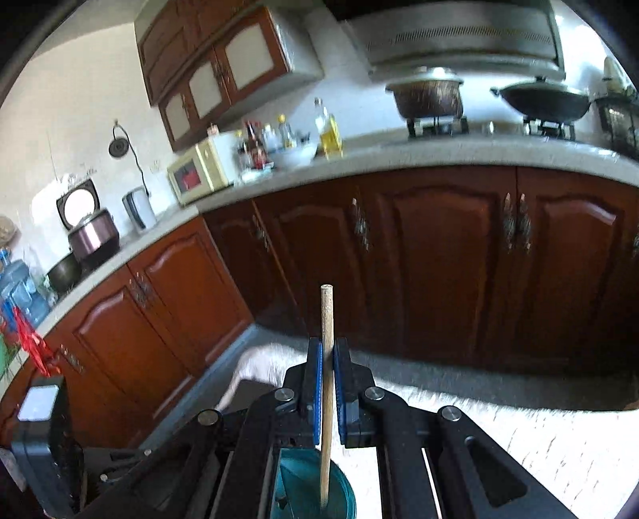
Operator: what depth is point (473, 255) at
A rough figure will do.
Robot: Around 55 centimetres.
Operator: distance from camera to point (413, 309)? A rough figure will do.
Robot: Around 75 centimetres.
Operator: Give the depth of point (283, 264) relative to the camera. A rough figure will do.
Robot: Around 94 centimetres.
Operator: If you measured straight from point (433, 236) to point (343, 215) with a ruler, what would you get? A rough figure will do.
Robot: Around 26 centimetres.
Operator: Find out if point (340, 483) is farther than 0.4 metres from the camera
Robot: No.
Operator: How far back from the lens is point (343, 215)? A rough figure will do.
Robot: Around 68 centimetres.
